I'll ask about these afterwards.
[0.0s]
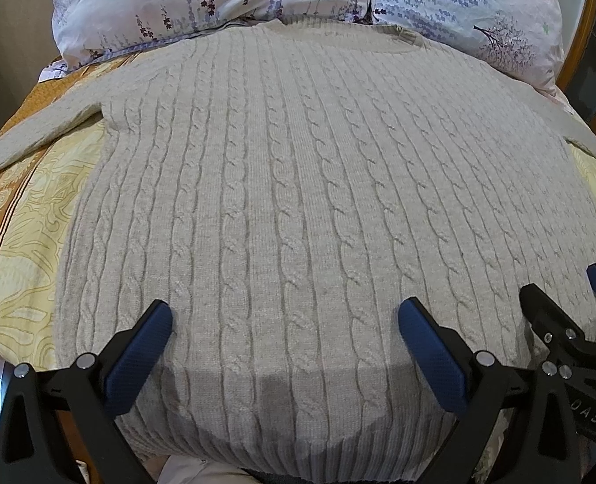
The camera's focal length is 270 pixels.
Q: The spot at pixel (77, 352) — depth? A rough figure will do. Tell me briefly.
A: Somewhere near 9 centimetres.
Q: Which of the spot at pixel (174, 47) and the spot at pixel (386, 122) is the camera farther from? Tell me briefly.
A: The spot at pixel (174, 47) is the farther one.
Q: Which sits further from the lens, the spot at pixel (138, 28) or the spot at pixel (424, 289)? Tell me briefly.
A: That would be the spot at pixel (138, 28).
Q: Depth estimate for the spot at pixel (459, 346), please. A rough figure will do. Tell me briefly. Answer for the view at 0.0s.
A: 7 centimetres from the camera.
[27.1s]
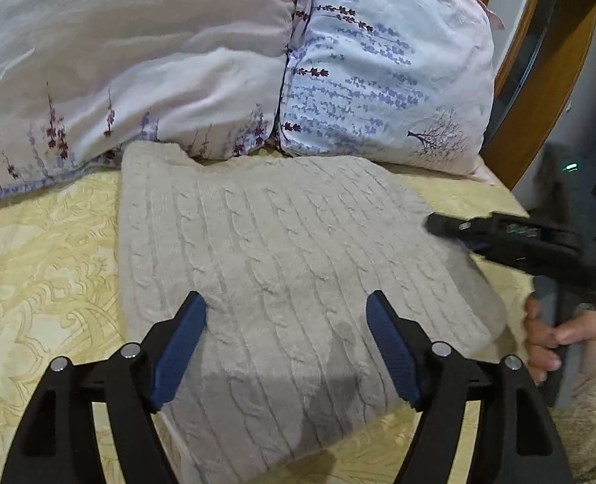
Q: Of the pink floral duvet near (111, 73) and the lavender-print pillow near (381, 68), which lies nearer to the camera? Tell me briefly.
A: Looks like the pink floral duvet.
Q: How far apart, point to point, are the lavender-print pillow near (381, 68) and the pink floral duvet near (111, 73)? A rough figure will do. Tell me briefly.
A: My estimate is 28 centimetres.
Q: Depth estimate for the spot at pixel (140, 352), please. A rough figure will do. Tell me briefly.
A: 7 centimetres.
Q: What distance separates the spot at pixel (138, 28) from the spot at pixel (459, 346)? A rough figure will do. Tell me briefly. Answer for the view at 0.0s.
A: My estimate is 47 centimetres.
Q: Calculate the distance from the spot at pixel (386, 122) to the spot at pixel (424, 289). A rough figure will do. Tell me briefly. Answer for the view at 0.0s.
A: Roughly 12 centimetres.
